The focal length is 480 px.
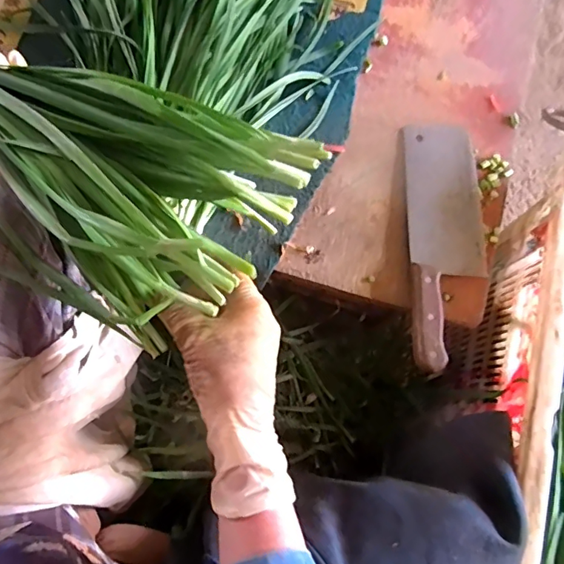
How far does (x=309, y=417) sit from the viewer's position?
68.0 cm

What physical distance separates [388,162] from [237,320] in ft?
1.251

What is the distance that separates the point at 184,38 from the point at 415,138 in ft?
1.000

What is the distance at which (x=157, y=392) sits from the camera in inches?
26.84

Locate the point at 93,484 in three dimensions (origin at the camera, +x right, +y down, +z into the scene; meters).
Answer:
(-0.192, 0.207, 0.465)

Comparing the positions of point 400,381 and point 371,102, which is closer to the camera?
point 371,102

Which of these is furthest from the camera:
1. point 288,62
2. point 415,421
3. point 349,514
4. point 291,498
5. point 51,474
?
point 415,421

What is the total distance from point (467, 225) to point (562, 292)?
12.5 centimetres

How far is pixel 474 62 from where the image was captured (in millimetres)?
688

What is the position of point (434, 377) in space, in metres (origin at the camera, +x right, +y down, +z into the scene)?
(0.242, 0.155, 0.793)

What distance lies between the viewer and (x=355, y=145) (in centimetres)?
63.0

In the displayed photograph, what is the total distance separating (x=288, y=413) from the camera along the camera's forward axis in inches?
26.24

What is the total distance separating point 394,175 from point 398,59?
16.9 centimetres

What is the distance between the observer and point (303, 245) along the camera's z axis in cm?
57.0

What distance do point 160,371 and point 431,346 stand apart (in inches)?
14.94

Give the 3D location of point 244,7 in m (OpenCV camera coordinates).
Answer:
(-0.046, -0.320, 0.588)

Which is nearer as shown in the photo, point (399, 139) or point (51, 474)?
point (51, 474)

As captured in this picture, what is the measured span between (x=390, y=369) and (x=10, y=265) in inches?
24.94

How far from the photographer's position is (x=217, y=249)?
332mm

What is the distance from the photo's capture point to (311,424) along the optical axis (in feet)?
2.218

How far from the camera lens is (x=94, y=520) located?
0.518m

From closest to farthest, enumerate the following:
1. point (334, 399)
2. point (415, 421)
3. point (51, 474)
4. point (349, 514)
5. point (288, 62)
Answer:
1. point (51, 474)
2. point (349, 514)
3. point (288, 62)
4. point (334, 399)
5. point (415, 421)
